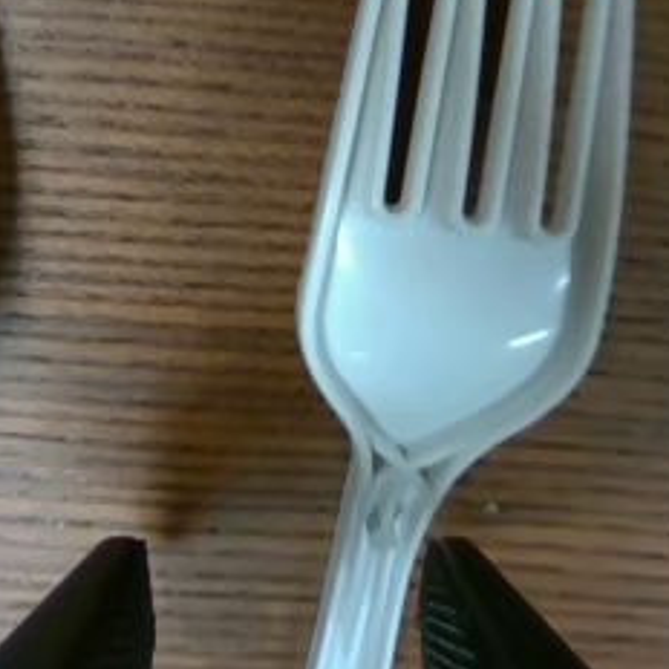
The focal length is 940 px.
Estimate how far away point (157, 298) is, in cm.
9.8
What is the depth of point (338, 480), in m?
0.105
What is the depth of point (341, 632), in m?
0.110
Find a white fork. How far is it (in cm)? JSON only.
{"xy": [451, 295], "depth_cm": 8.6}
